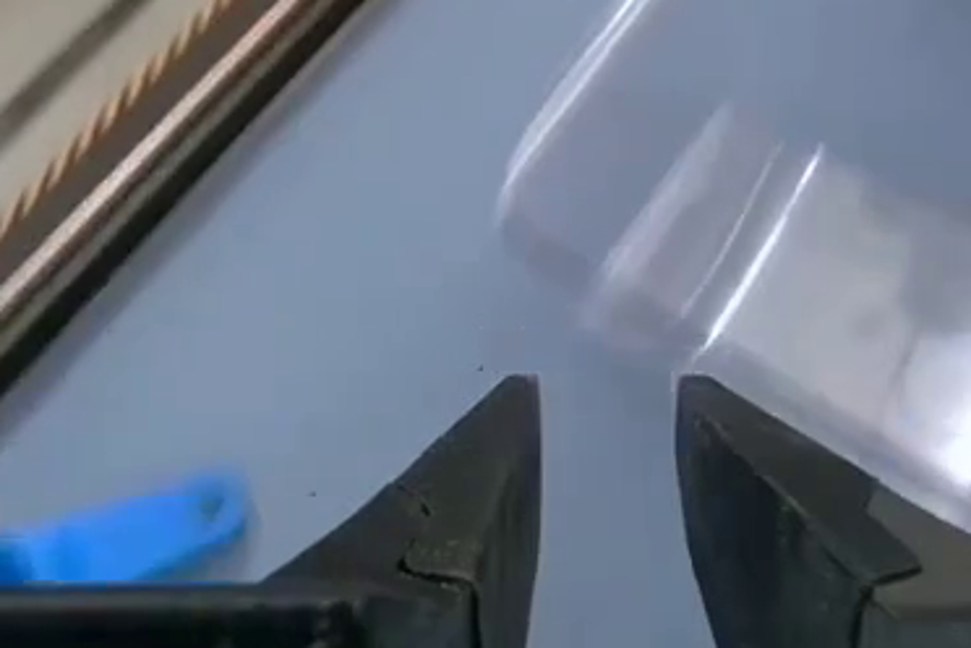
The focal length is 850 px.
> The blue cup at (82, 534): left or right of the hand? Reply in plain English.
Left!
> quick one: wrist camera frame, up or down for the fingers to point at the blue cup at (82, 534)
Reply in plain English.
Down in the wrist-cam view.
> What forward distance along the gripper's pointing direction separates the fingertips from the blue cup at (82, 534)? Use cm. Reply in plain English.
That'd be 16.6 centimeters.
